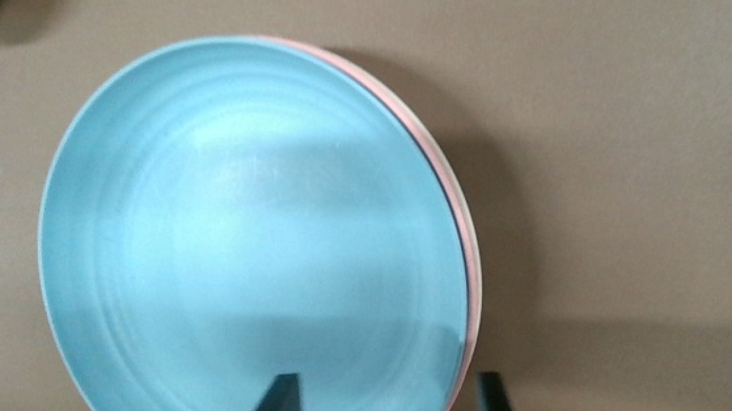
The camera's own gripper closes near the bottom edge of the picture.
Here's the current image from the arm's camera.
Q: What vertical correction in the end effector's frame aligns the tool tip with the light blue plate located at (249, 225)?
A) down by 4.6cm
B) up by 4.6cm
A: B) up by 4.6cm
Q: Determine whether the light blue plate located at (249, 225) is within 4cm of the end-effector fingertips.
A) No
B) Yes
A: A) No
